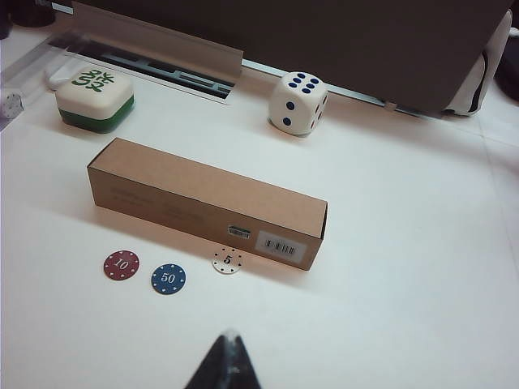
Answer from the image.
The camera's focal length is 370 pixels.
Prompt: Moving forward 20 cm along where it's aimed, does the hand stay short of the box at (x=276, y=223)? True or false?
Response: true

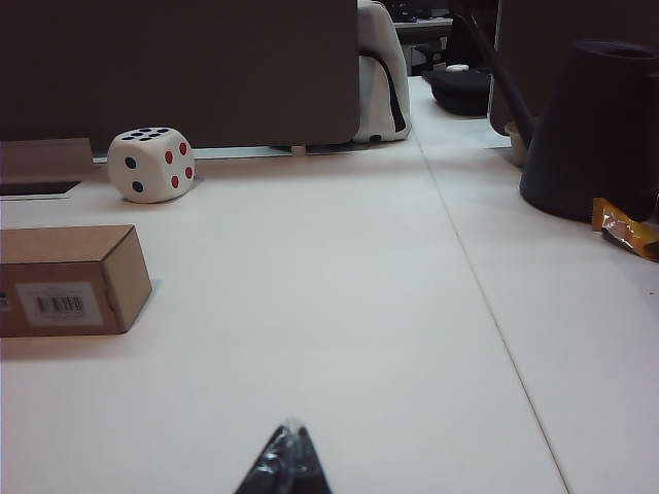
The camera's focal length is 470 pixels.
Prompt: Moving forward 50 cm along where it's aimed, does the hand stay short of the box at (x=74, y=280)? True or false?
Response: false

